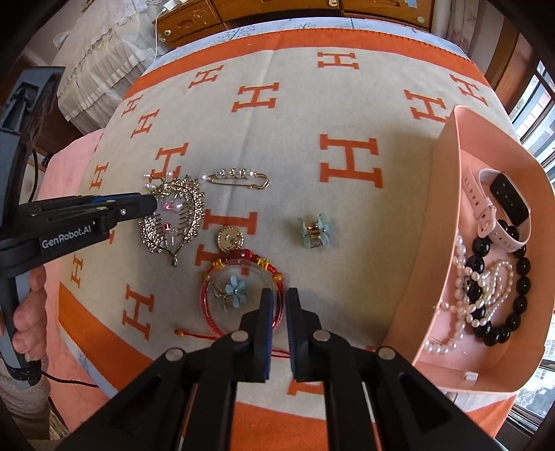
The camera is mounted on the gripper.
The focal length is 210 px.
the spot at (170, 281) compared to the spot at (408, 337), nearer	spot at (408, 337)
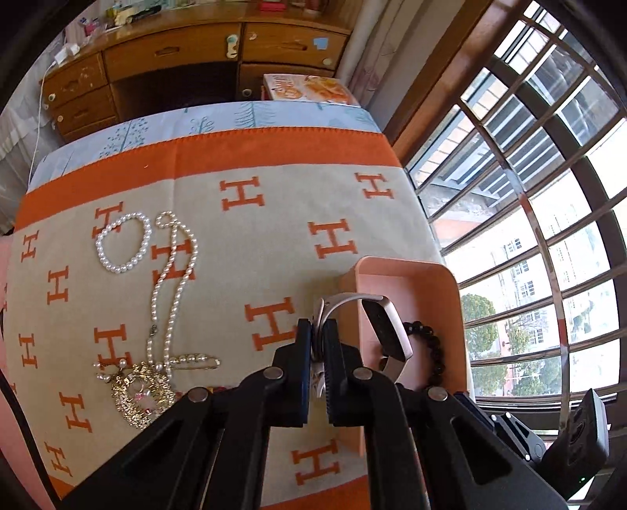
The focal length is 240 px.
the spot at (474, 209) compared to the spot at (279, 164), nearer	spot at (279, 164)
